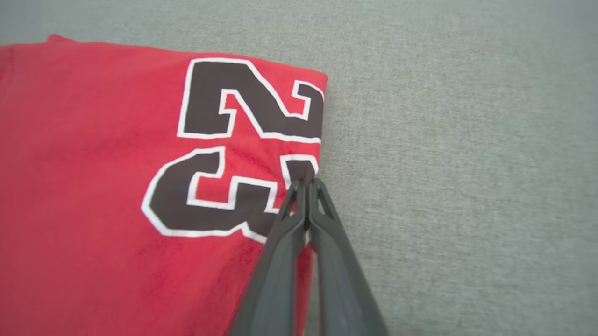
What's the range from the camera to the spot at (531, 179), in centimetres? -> 12.4 centimetres
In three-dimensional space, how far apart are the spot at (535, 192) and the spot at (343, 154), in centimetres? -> 10.6 centimetres
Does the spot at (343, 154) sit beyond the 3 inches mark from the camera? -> yes
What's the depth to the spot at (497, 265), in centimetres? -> 10.6 centimetres
